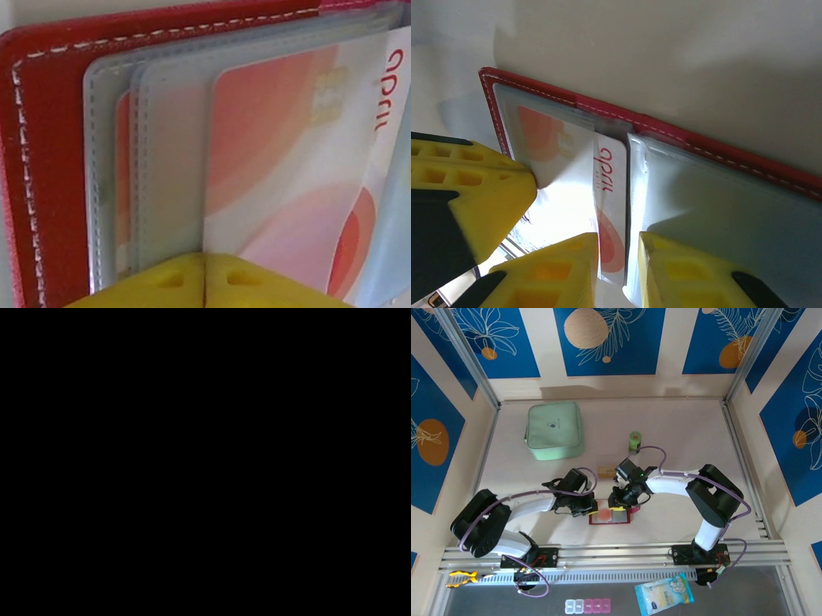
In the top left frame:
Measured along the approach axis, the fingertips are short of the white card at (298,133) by 1.4 centimeters.
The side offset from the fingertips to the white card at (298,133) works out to 1.8 centimeters right.
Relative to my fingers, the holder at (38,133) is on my left.
